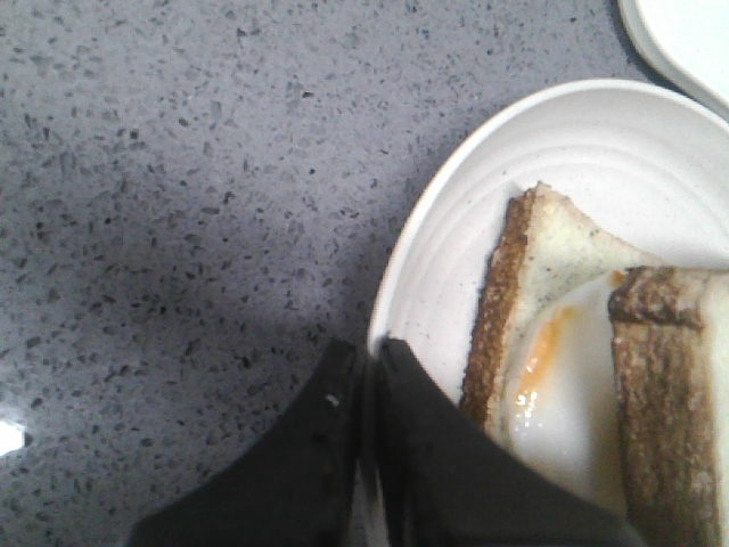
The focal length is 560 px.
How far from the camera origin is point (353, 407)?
0.104m

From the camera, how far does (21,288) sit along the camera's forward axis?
117 millimetres

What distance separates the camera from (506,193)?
17.1 cm

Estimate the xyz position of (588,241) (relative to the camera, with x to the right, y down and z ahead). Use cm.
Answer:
(6.5, -0.2, 16.3)

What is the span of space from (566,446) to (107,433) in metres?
0.110

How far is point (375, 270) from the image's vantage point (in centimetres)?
15.3

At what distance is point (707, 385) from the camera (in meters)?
0.121

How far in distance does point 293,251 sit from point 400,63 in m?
0.067

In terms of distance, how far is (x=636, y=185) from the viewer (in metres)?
0.189

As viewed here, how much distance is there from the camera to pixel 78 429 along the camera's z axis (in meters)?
0.118

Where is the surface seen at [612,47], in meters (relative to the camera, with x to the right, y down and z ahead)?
(0.092, -0.075, 0.210)

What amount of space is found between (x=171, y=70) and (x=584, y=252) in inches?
4.79

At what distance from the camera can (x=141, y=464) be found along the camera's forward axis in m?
0.122

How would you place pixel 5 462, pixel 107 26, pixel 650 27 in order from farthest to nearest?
pixel 650 27 → pixel 107 26 → pixel 5 462

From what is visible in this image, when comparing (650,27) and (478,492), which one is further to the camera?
(650,27)

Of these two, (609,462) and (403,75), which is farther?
(403,75)

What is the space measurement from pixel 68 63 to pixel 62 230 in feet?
0.127

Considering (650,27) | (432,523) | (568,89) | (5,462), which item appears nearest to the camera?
(432,523)

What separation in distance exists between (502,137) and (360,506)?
10.3 centimetres

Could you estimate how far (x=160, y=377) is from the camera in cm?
12.6

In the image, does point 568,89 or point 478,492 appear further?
point 568,89

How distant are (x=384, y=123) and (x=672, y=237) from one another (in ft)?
0.364

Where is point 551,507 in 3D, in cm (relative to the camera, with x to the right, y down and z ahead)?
(2.1, 2.9, 6.3)
